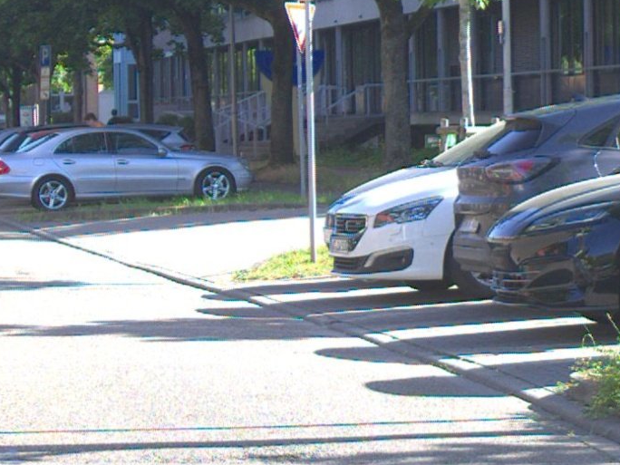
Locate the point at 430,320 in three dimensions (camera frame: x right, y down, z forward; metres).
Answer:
(0.88, 0.65, 22.94)

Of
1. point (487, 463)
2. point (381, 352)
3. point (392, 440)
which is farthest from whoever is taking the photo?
point (381, 352)

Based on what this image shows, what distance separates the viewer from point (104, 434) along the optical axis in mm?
14590

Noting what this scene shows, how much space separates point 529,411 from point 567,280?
3692mm

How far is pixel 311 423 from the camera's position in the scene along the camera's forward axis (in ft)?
50.0

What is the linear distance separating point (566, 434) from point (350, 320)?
347 inches

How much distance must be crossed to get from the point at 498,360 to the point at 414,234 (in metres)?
5.41

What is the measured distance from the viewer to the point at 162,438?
14.6m

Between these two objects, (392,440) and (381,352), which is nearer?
(392,440)

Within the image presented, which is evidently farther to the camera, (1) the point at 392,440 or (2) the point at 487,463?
(1) the point at 392,440

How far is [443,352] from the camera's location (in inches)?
782

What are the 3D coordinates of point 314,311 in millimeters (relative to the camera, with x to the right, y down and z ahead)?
(43, 620, 24750)

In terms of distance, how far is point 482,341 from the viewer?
2040cm

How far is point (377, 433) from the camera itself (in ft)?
48.4

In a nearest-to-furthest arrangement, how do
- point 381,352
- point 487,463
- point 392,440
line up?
point 487,463 → point 392,440 → point 381,352

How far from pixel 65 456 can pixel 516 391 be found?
160 inches

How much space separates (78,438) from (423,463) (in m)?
1.83

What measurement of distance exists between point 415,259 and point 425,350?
13.0ft

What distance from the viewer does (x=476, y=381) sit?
706 inches

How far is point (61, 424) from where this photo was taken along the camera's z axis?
15004 mm

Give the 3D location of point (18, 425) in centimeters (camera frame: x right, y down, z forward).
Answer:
(-140, 92, 1491)

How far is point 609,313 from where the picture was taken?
19.2 m
